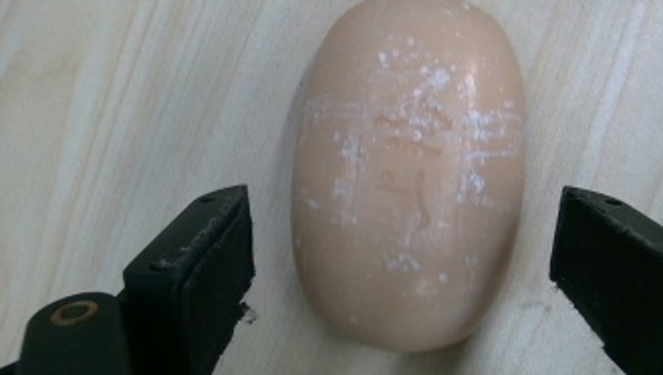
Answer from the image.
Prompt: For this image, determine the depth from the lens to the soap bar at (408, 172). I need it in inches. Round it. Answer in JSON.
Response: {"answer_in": 4}

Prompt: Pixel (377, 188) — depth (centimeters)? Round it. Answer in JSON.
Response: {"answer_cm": 10}

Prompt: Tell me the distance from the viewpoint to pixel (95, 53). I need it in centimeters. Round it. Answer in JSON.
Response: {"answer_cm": 14}

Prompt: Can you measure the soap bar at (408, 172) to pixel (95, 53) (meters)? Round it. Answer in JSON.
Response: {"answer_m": 0.11}

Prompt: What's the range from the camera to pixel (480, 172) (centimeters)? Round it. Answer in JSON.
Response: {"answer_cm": 10}

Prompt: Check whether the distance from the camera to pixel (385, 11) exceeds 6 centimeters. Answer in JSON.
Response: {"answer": true}

